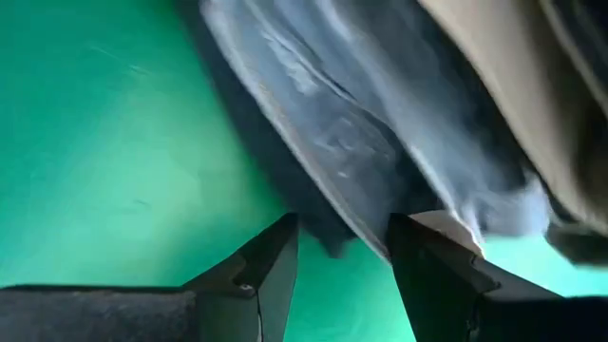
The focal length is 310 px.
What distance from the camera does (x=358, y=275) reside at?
13.3 centimetres

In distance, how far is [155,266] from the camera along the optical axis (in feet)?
0.367

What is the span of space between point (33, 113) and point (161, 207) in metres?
0.054

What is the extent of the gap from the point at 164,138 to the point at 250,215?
0.045 metres

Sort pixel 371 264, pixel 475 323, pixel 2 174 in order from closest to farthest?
1. pixel 475 323
2. pixel 2 174
3. pixel 371 264

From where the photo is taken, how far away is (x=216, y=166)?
123 mm

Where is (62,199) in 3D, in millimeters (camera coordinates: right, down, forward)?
(-86, 9, 107)

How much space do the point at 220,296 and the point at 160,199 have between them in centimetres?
8.7

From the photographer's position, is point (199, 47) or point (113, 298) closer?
point (113, 298)

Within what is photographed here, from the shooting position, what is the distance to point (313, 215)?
13.0 centimetres

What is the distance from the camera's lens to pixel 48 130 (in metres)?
0.108

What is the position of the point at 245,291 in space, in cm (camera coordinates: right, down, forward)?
(-1.1, 2.2, 5.7)

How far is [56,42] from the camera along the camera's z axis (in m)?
0.114

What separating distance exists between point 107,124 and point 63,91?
19 mm

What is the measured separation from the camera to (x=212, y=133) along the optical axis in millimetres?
125

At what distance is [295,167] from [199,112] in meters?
0.046

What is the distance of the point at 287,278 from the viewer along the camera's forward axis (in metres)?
0.085

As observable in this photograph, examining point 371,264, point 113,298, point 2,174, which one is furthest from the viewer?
point 371,264

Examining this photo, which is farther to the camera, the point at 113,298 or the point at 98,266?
the point at 98,266

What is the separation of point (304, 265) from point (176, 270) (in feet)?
0.160

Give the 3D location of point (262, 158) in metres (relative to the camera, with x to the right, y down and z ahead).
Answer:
(-0.019, -0.007, 0.131)

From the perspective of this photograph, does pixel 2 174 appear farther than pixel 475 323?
Yes

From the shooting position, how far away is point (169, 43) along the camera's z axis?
4.97 inches
